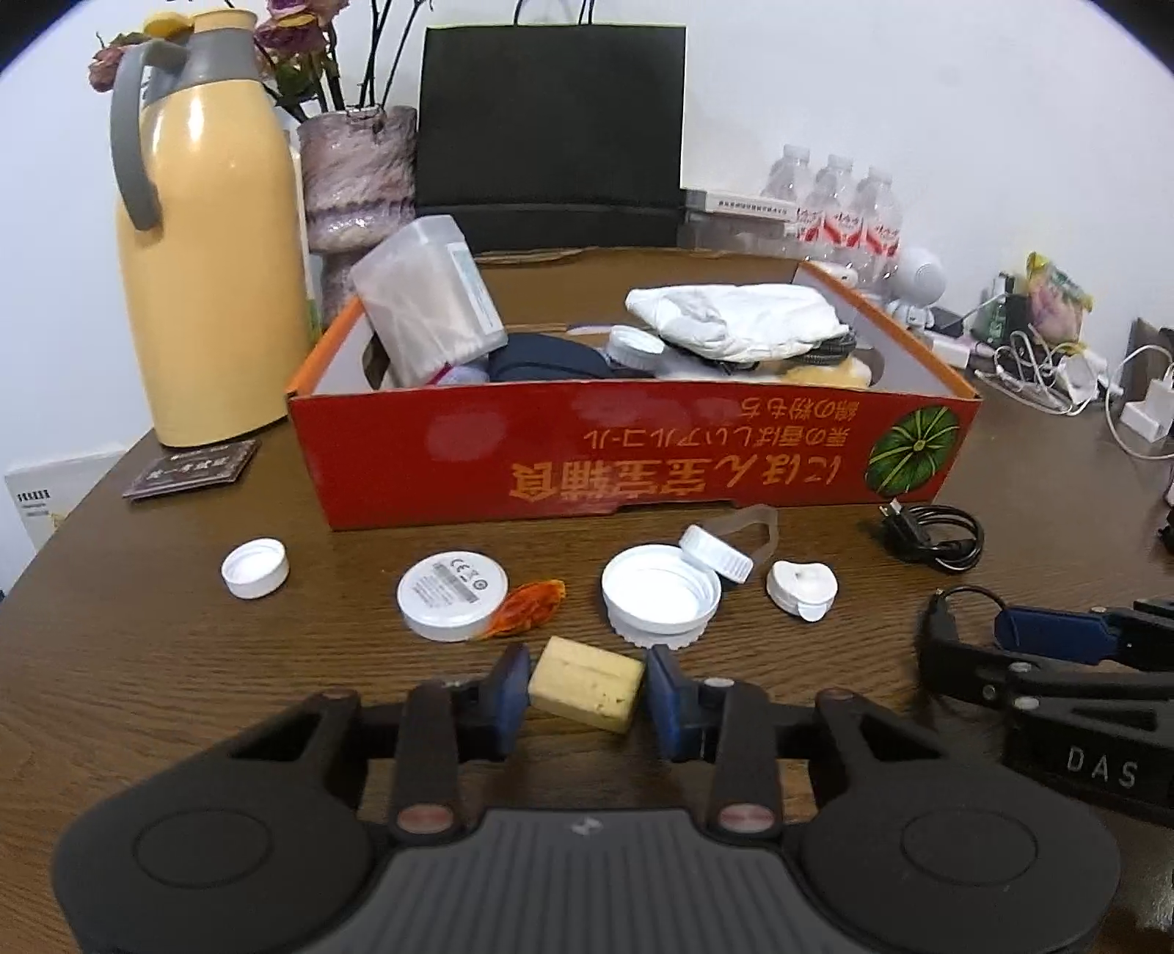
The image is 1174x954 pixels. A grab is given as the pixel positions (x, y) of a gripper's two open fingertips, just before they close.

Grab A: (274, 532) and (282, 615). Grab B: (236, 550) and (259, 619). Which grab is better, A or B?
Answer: B

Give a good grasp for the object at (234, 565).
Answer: [[237, 542], [277, 621]]

